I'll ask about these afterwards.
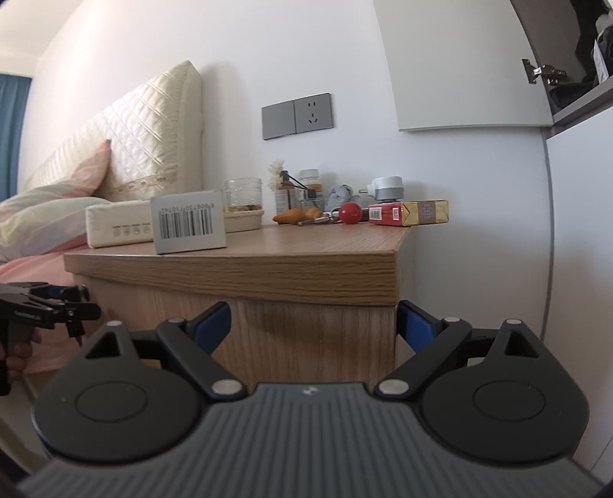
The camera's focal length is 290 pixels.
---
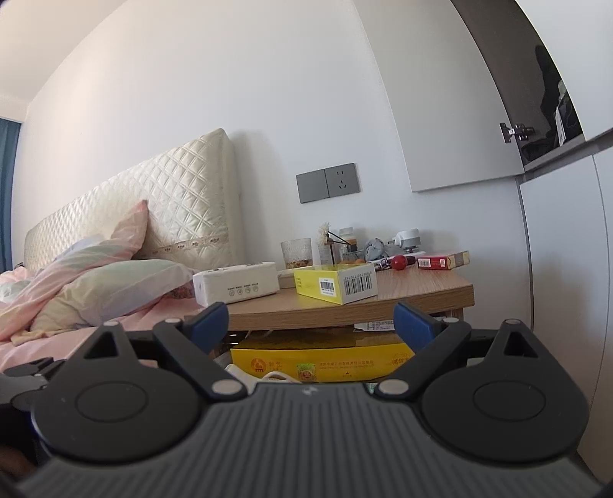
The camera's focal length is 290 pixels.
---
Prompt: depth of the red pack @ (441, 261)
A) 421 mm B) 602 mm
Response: A

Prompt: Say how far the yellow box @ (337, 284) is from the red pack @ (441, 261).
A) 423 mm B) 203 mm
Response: B

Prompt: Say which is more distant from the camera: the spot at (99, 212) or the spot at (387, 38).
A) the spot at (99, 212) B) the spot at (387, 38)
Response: A

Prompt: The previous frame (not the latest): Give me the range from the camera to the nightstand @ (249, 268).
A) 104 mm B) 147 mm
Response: B

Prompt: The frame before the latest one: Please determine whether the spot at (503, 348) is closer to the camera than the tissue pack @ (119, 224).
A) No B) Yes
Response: B

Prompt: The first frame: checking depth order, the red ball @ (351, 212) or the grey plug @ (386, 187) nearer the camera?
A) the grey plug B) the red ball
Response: B

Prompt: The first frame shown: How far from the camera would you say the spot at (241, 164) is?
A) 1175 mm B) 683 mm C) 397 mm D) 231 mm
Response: B

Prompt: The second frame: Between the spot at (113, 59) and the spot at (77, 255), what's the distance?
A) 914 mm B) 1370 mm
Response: B

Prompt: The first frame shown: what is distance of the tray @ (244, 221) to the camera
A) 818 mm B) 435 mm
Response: B

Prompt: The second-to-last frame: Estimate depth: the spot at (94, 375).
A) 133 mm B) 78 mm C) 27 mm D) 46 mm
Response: D

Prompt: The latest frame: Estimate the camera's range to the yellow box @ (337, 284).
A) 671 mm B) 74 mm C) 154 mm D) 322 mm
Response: D

